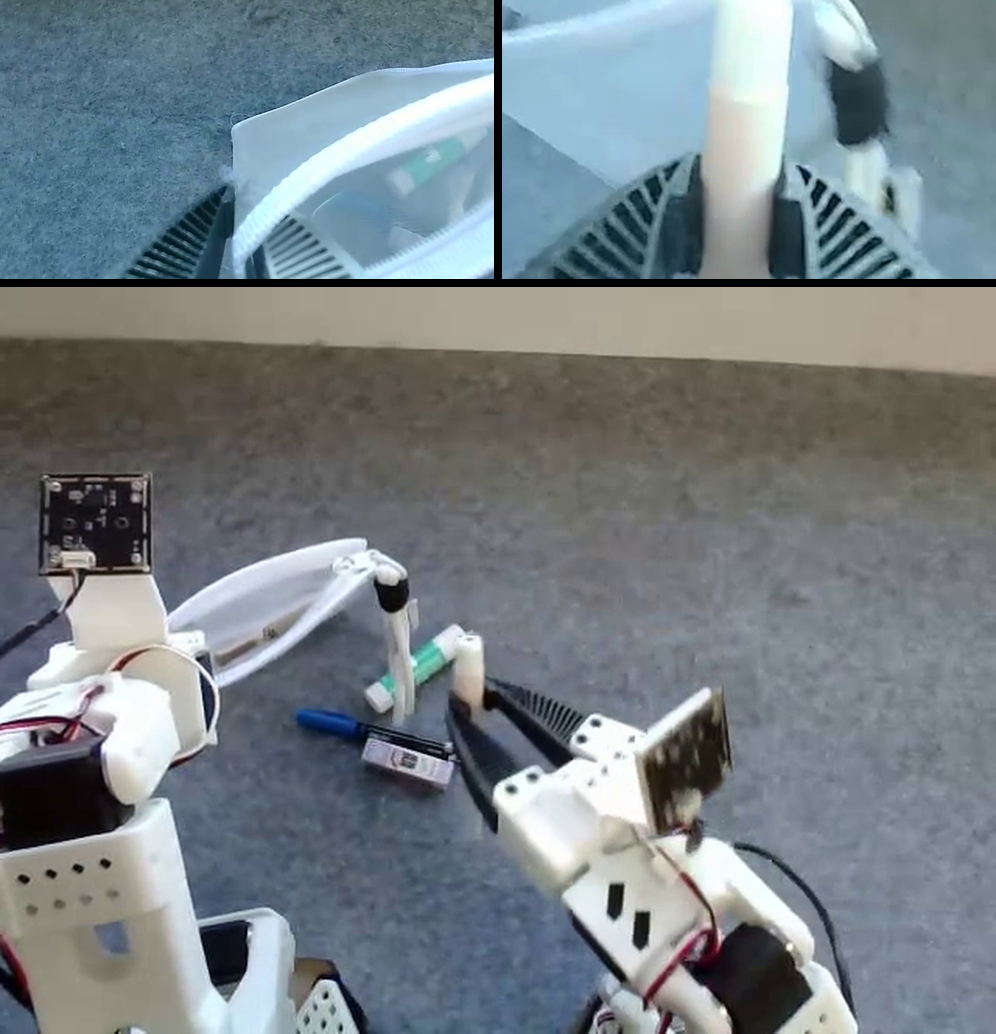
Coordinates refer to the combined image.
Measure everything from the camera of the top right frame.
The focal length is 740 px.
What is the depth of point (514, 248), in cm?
38.5
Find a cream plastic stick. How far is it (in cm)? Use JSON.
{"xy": [748, 66], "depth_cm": 12.0}
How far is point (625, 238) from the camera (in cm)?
10.6
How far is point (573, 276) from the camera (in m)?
0.10
